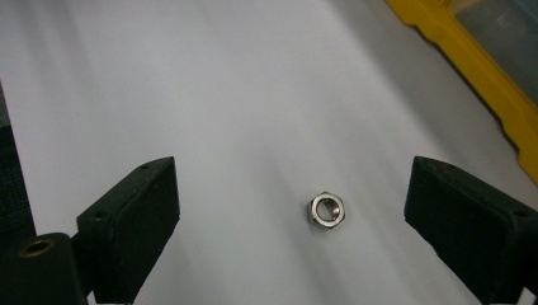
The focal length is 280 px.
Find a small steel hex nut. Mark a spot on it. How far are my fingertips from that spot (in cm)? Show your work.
Where the fingertips would meet: at (290, 168), depth ≈ 11.2 cm
Small steel hex nut: at (328, 200), depth ≈ 17.7 cm
Ahead = object depth - fingertip depth = 17.7 - 11.2 = 6.5 cm
Right of the fingertips ≈ 2.9 cm
Down from the fingertips ≈ 2.4 cm
Total distance = √(ahead² + right² + down²) = √(6.5² + 2.9² + 2.4²) = 7.5 cm
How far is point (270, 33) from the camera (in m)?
0.228
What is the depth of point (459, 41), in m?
0.210
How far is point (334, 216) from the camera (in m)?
0.176
